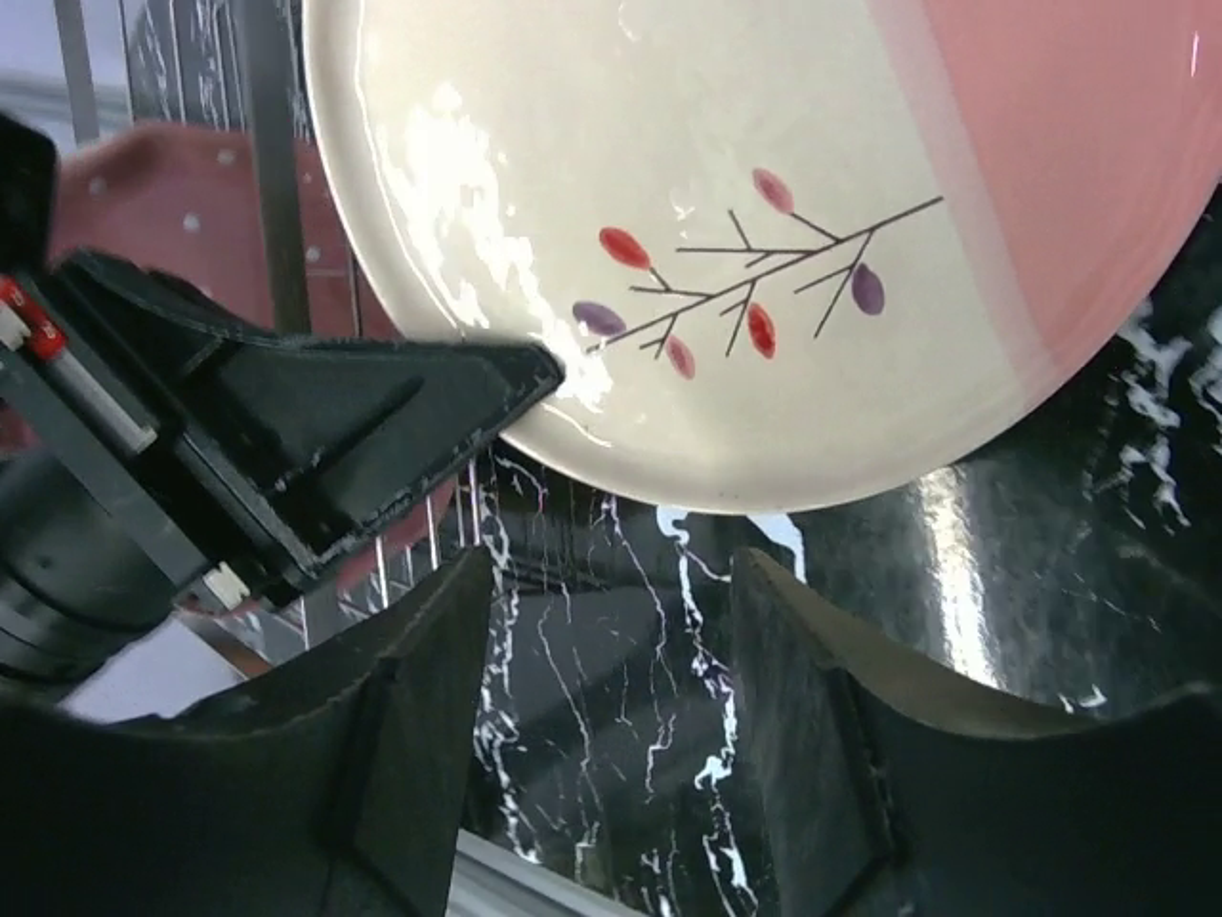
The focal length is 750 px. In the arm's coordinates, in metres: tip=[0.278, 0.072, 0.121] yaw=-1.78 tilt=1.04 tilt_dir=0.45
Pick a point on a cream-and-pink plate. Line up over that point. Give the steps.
Cream-and-pink plate: pixel (812, 239)
Spot straight below the gripper: (813, 514)
Gap right in the image ≈ 0.006 m
Gap up in the image ≈ 0.069 m
Image right, in the arm's axes = (cos(yaw), sin(yaw)) = (cos(-1.78), sin(-1.78)) = (-0.208, -0.978)
Image up, in the arm's axes = (-sin(yaw), cos(yaw)) = (0.978, -0.208)
Move = gap right × image right + gap up × image up = 0.006 × (-0.208, -0.978) + 0.069 × (0.978, -0.208) = (0.066, -0.020) m
Target = tip + move = (0.278, 0.072) + (0.066, -0.020) = (0.344, 0.052) m
Length of the move = √(0.066² + (-0.020)²) = 0.069 m
Lined up already (within 0.02 m)? 0.069 ≥ 0.02, so no
